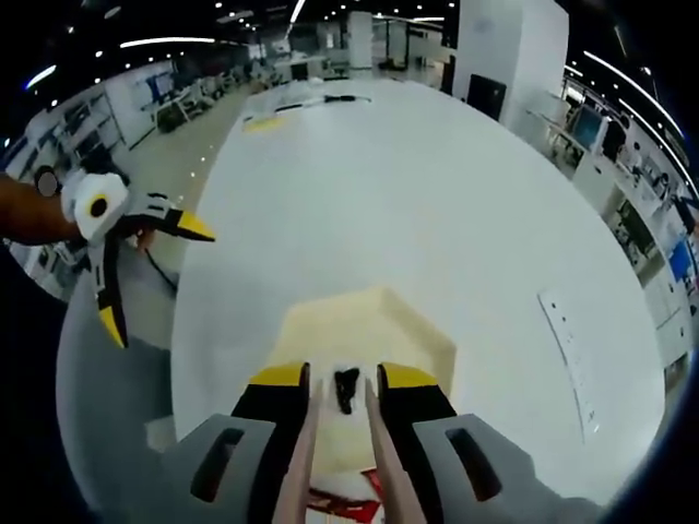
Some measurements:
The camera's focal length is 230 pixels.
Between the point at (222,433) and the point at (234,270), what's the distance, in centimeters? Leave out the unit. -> 31.9
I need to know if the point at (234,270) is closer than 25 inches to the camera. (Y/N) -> Y.
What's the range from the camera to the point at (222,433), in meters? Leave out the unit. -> 0.048
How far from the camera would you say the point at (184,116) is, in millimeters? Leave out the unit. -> 3731
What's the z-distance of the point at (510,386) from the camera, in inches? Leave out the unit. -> 8.3
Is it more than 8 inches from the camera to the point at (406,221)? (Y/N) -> Y.
